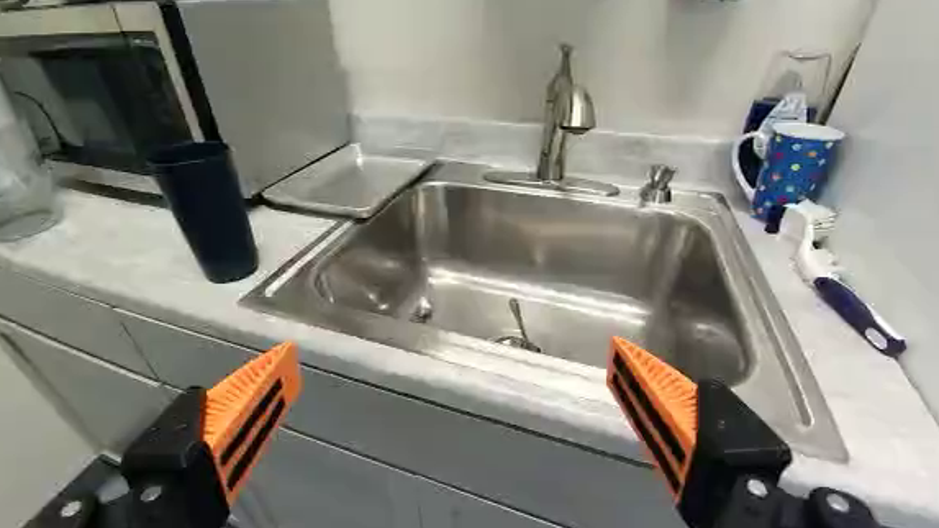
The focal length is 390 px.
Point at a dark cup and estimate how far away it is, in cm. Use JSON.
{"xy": [205, 210], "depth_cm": 46.4}
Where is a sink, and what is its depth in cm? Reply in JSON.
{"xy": [567, 259], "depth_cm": 77.5}
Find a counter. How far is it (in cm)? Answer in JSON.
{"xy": [108, 269], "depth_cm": 55.7}
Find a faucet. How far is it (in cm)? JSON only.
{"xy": [564, 120], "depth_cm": 52.1}
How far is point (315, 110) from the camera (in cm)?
80.3
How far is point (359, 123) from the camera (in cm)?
94.0
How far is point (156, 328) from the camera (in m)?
0.525
